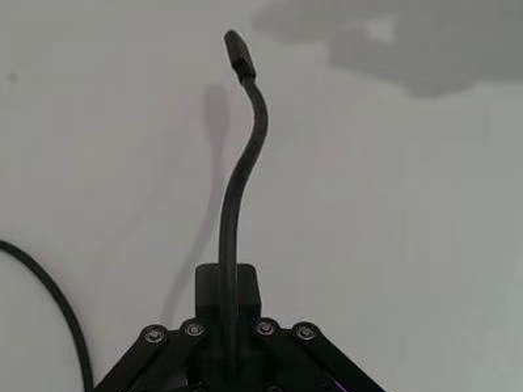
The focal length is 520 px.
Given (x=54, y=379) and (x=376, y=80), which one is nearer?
(x=54, y=379)

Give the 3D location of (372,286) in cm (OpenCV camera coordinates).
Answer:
(4.4, 3.6, 20.9)

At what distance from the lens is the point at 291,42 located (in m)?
0.281

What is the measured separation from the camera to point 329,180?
236 millimetres

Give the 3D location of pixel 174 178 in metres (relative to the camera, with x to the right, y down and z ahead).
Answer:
(-0.041, -0.008, 0.244)

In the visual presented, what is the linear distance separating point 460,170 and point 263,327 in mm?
133

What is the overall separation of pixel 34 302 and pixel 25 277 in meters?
0.013

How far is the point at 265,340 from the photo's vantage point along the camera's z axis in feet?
0.471

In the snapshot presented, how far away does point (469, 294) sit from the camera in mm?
207

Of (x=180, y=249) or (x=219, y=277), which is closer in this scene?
(x=219, y=277)

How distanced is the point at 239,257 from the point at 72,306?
0.246 ft

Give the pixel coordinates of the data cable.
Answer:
[242, 183]

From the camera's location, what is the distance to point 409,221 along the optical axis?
8.82 inches

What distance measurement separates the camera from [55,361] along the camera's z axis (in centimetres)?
20.1

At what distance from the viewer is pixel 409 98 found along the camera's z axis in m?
0.258

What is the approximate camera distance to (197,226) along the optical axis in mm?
231

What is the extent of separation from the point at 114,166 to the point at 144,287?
67 mm
